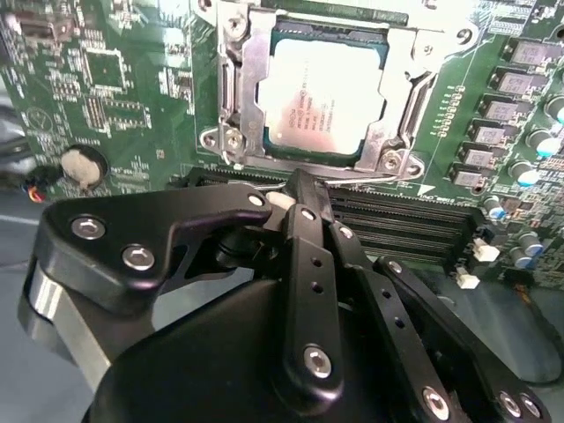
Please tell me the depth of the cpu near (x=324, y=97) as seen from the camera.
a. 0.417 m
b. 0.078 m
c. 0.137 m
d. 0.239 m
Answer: c.
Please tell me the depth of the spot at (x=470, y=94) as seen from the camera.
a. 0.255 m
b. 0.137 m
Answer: b.
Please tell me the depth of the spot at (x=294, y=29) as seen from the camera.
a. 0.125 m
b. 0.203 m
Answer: a.
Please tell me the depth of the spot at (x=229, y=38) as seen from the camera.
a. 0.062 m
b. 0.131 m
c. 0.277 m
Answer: b.
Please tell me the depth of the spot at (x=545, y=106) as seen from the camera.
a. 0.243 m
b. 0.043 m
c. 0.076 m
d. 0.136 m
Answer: d.
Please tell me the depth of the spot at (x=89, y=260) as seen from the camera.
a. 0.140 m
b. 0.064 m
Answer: b.
